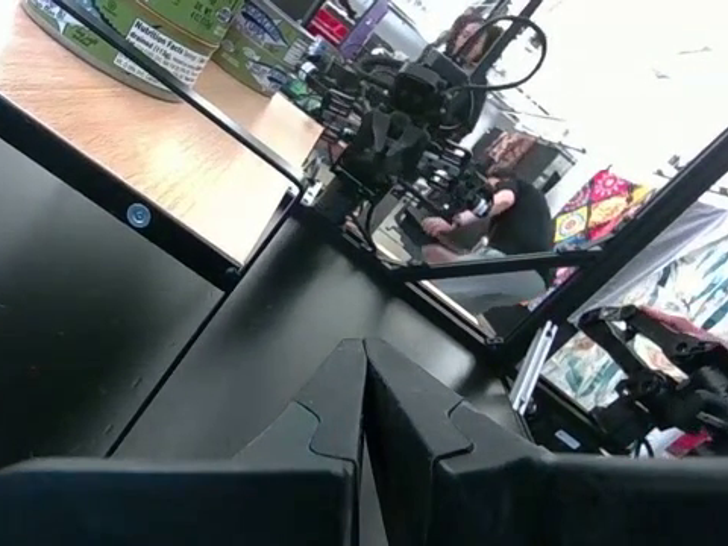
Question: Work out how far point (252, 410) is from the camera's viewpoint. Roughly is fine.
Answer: About 34 centimetres

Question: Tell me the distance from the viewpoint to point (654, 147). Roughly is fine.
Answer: About 420 centimetres

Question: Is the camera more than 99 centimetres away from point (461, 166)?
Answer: No

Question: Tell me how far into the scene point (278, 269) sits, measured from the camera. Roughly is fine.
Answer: About 55 centimetres

